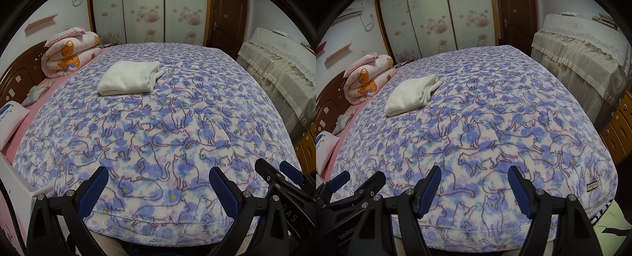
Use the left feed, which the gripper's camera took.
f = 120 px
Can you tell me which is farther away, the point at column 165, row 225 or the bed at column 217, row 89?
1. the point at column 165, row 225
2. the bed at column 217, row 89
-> 2. the bed at column 217, row 89
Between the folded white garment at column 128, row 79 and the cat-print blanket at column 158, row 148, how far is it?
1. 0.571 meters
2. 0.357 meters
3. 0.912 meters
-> 2. 0.357 meters
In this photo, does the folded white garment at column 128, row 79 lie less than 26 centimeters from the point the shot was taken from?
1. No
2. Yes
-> 1. No
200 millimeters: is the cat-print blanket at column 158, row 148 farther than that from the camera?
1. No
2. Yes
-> 2. Yes
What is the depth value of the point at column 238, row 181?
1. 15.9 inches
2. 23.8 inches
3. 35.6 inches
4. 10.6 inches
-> 4. 10.6 inches
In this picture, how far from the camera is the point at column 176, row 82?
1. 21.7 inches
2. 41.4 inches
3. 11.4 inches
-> 1. 21.7 inches
